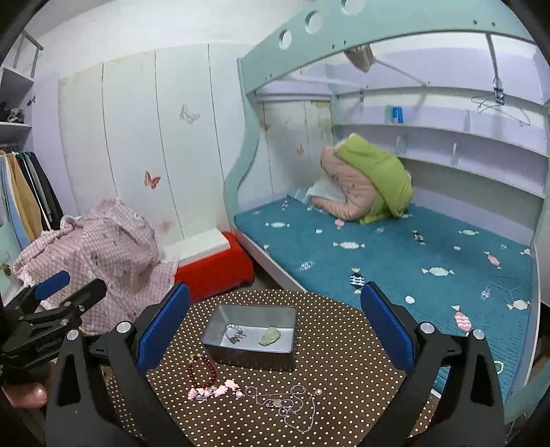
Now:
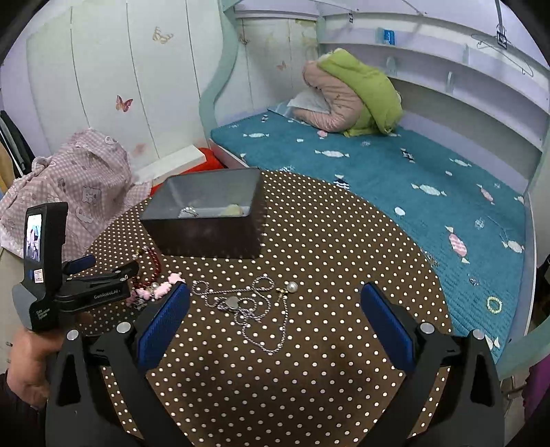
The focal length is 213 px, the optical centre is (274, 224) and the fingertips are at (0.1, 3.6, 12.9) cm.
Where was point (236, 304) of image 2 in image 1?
[280, 404]
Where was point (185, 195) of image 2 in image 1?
[231, 315]
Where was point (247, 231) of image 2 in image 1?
[288, 357]
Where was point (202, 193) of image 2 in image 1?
[246, 317]
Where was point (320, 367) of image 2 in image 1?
[336, 438]
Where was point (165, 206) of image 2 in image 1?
[215, 322]
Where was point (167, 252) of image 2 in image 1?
[219, 361]
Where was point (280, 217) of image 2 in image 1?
[309, 339]
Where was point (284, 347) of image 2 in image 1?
[312, 429]
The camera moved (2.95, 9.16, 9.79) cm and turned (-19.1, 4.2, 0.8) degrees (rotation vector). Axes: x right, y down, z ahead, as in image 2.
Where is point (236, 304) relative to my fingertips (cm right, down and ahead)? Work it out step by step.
In image 1: (280, 404)
Lens distortion: too large to triangulate
Estimated depth: about 19.8 cm
Right of the camera: about -3.8 cm
Down from the camera: about 8.0 cm
From the fingertips = (right, down, depth) - fingertips = (-3.8, 8.0, 19.8) - (0.1, 3.6, 12.9) = (-3.9, 4.4, 6.9) cm
Would closing now pinch that exact spot? no
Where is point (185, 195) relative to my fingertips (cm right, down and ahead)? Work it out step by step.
In image 1: (231, 315)
Lens distortion: too large to triangulate
Estimated depth: about 30.3 cm
Right of the camera: about -13.6 cm
Down from the camera: about -4.4 cm
From the fingertips = (right, down, depth) - fingertips = (-13.6, -4.4, 30.3) - (0.1, 3.6, 12.9) = (-13.7, -8.0, 17.4) cm
Would closing now pinch that exact spot? no
